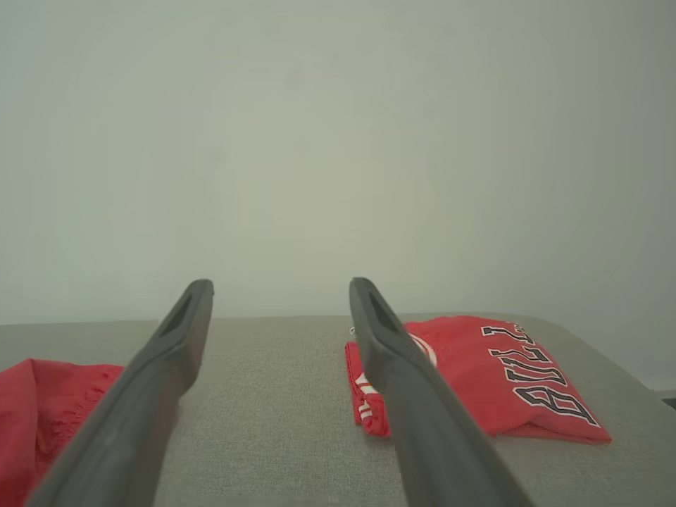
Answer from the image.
Prompt: What's the distance to point <623, 276> from the camera position? I need it in cm.
Response: Approx. 65.1 cm

Prompt: Which one's nearer, point <465, 64> or point <564, 331>?
Response: Point <564, 331>

Prompt: depth from camera for point <222, 239>
I need it in cm.
Response: Approx. 61.5 cm

Prompt: Say how far point <465, 64> is from point <222, 239>. I need it in cm.
Response: Approx. 48.1 cm

Prompt: camera to point <469, 92> distance pls
I need it in cm.
Response: Approx. 57.9 cm

Prompt: What's the depth to point <377, 105>? I need it in cm.
Response: Approx. 57.8 cm

